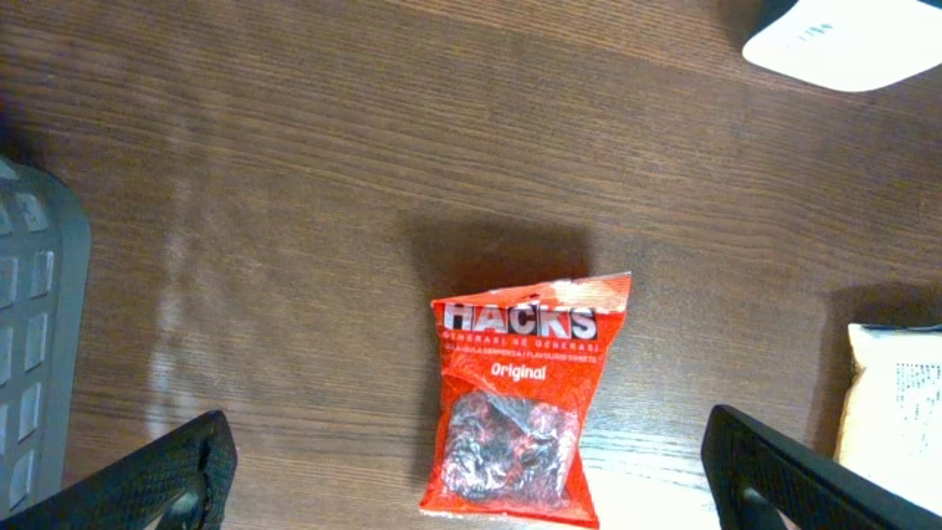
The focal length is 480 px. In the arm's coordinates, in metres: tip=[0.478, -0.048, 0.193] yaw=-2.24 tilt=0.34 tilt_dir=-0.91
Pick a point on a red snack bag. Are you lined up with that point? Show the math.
Red snack bag: pixel (524, 336)
Going straight down, the gripper lands at: (443, 280)
Error right in the picture ≈ 0.045 m
Error up in the picture ≈ -0.028 m
Picture right, in the arm's axes = (cos(yaw), sin(yaw)) = (cos(-2.24), sin(-2.24)) = (-0.620, -0.784)
Picture up, in the arm's axes = (-sin(yaw), cos(yaw)) = (0.784, -0.620)
Move = error right × picture right + error up × picture up = 0.045 × (-0.620, -0.784) + (-0.028) × (0.784, -0.620) = (-0.050, -0.018) m
Target = tip + move = (0.478, -0.048) + (-0.050, -0.018) = (0.428, -0.066) m
Distance to move = √((-0.050)² + (-0.018)²) = 0.053 m
Lined up (within 0.02 m)? 0.053 ≥ 0.02, so no
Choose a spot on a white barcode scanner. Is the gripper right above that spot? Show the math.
White barcode scanner: pixel (851, 44)
Going straight down, the gripper lands at: (443, 280)
Error right in the picture ≈ 0.210 m
Error up in the picture ≈ 0.132 m
Picture right, in the arm's axes = (cos(yaw), sin(yaw)) = (cos(-2.24), sin(-2.24)) = (-0.620, -0.784)
Picture up, in the arm's axes = (-sin(yaw), cos(yaw)) = (0.784, -0.620)
Move = error right × picture right + error up × picture up = 0.210 × (-0.620, -0.784) + 0.132 × (0.784, -0.620) = (-0.027, -0.246) m
Target = tip + move = (0.478, -0.048) + (-0.027, -0.246) = (0.451, -0.294) m
Distance to move = √((-0.027)² + (-0.246)²) = 0.247 m
Lined up (within 0.02 m)? 0.247 ≥ 0.02, so no
